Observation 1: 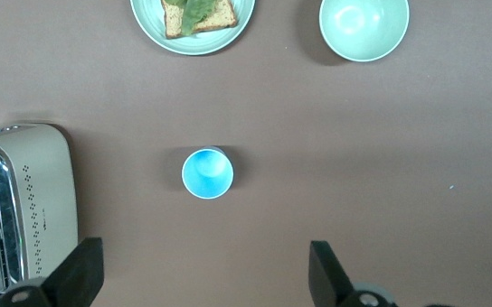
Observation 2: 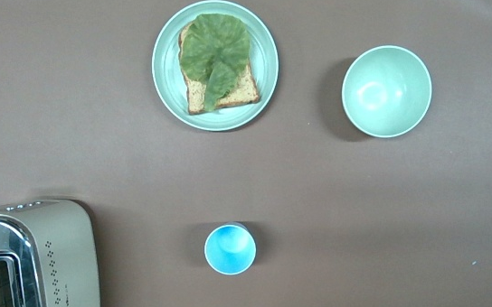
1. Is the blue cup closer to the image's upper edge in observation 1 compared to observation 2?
yes
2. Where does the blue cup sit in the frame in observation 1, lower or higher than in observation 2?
higher
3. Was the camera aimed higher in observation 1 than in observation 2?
no
